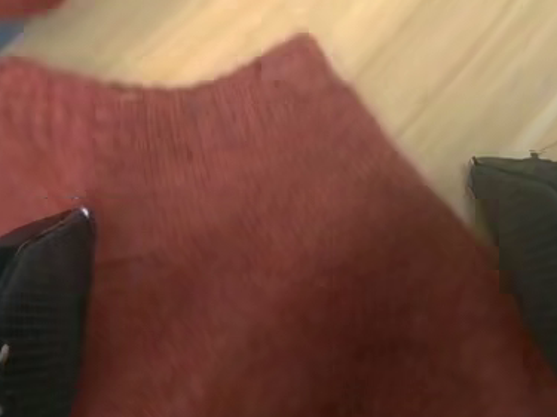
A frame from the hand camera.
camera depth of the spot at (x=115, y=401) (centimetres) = 9.5
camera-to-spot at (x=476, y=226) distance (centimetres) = 10.9
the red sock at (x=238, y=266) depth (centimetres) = 10.3
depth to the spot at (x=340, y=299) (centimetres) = 9.9
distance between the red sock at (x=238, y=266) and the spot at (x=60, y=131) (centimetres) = 4.6
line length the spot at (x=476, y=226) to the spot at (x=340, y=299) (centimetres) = 3.0
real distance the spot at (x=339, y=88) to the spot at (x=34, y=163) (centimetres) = 6.3
